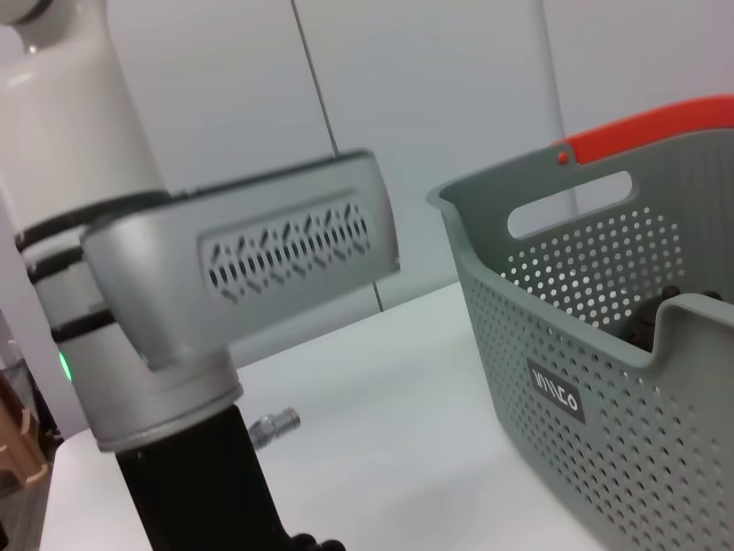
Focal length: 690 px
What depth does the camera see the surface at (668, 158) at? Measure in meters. The depth is 0.56 meters.
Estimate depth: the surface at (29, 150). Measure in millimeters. Depth: 276 millimeters.
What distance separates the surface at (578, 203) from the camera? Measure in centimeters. 88 centimeters or so.
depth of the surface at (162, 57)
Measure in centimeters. Estimated at 69 centimeters.
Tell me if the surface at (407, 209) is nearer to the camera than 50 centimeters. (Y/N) N
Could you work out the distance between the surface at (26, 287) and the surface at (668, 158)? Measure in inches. My estimate is 25 inches.
